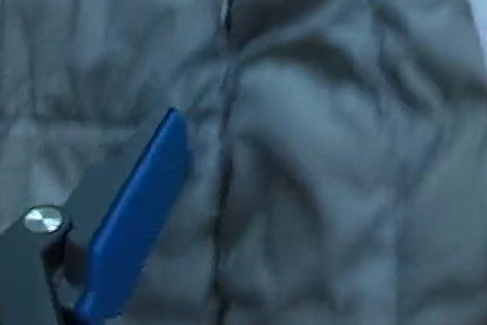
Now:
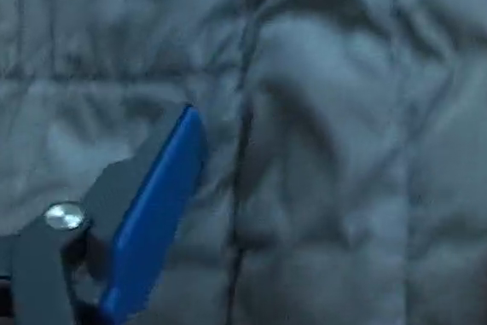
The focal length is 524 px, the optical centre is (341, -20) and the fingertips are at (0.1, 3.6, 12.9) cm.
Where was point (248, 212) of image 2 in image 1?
[230, 265]
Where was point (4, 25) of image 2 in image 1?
out of view
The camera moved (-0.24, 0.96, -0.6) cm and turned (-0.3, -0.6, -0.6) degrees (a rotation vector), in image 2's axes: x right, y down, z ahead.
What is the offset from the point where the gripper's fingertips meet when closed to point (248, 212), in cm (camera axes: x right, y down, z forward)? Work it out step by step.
Same point in image 1: (230, 265)
Lens distortion: too large to triangulate
Depth by eye ≈ 10.0 cm
Right of the camera ≈ -1.9 cm
Down from the camera ≈ 4.8 cm
From the fingertips = (right, down, depth) − fingertips = (-1.9, 4.8, 10.0) − (0.1, 3.6, 12.9) = (-2.0, 1.2, -2.9) cm
Between the fingers? maybe
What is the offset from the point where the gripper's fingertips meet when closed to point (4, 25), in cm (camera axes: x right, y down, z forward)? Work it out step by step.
Same point in image 1: out of view, so can't triangulate
Depth by eye ≈ 14.8 cm
Right of the camera ≈ -11.2 cm
Down from the camera ≈ 1.5 cm
From the fingertips = (right, down, depth) − fingertips = (-11.2, 1.5, 14.8) − (0.1, 3.6, 12.9) = (-11.3, -2.1, 1.9) cm
Between the fingers? no
